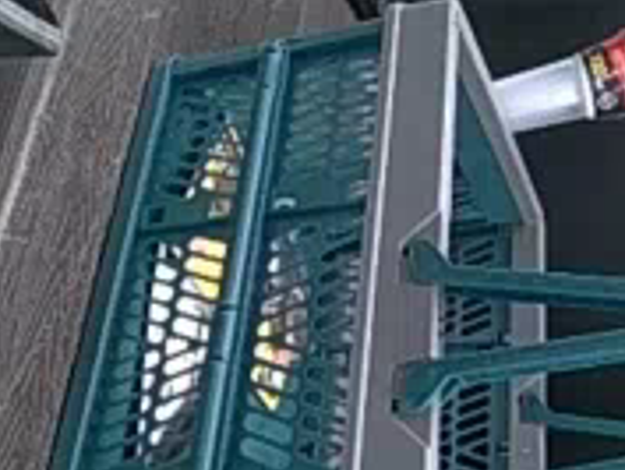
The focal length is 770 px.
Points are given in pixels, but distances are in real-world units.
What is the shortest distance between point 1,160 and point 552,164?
1.171ft

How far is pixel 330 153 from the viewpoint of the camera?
12.59 inches

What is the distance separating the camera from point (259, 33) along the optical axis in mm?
484

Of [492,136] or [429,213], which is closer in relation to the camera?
[429,213]

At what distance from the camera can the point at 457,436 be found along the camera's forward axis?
0.423 m

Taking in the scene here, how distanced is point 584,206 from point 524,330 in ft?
0.350

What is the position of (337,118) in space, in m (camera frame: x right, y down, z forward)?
(0.012, -0.049, 0.327)

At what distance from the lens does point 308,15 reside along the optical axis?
554 mm

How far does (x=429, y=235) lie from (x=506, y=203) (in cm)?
18.9

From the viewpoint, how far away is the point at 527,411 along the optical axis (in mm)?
411

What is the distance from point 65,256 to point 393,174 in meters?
0.138

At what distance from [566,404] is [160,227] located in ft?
0.896

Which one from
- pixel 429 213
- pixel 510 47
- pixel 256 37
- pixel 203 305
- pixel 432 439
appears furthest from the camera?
pixel 510 47

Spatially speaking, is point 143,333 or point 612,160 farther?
point 612,160

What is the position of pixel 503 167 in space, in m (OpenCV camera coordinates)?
(0.102, -0.036, 0.403)

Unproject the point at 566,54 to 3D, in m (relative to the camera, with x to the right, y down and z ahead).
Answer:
(0.192, -0.136, 0.565)

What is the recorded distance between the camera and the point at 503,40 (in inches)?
23.43

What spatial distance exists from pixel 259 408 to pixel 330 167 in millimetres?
100

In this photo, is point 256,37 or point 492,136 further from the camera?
point 256,37

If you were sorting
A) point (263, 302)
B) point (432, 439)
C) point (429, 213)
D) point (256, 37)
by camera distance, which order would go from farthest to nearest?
1. point (256, 37)
2. point (263, 302)
3. point (429, 213)
4. point (432, 439)

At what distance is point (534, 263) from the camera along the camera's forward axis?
1.469ft

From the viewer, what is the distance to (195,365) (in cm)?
31.8

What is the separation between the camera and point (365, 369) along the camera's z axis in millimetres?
243
